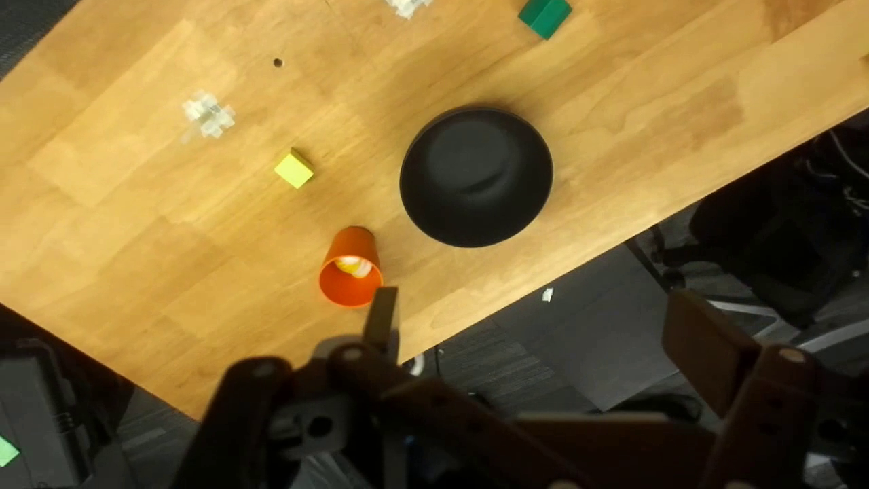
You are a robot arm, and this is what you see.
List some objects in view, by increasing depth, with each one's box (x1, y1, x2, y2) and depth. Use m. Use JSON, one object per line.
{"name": "yellow cube", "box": [274, 149, 313, 189], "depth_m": 0.566}
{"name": "black bowl", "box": [400, 107, 553, 247], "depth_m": 0.610}
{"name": "orange cup", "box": [319, 227, 383, 308], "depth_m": 0.626}
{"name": "black office chair", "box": [651, 129, 869, 329], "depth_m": 1.253}

